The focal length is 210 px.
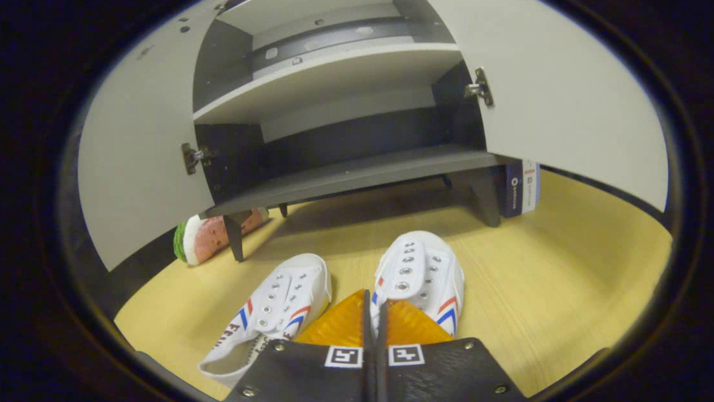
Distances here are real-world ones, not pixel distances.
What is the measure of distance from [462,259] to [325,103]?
1.580 feet

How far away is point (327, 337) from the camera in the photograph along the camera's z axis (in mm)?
81

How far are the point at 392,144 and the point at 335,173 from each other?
0.736 feet

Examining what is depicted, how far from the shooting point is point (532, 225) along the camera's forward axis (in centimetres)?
23.5

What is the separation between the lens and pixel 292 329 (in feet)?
0.405

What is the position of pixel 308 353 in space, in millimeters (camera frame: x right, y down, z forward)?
(-21, 69, 60)

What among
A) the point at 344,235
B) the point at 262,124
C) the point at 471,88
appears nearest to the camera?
the point at 471,88

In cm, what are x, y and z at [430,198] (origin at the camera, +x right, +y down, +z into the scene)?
(16.9, -0.6, 45.3)

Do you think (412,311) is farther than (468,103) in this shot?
No

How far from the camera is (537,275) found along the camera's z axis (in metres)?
0.149

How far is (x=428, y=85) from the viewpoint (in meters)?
0.392

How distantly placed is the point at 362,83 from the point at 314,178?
0.768 ft

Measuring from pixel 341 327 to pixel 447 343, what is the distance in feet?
0.186

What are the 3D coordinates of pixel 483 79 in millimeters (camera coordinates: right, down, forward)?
(154, -177, 178)

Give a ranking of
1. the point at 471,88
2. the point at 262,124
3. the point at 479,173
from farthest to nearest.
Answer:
the point at 262,124 → the point at 479,173 → the point at 471,88

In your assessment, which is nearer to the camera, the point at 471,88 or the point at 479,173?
the point at 471,88

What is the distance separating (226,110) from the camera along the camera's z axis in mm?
283

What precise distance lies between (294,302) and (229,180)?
343mm

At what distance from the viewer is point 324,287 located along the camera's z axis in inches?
7.75

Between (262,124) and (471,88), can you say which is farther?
(262,124)

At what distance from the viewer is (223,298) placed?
0.804 feet

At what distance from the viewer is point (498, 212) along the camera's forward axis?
26.5 cm

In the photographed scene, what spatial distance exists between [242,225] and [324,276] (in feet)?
1.238
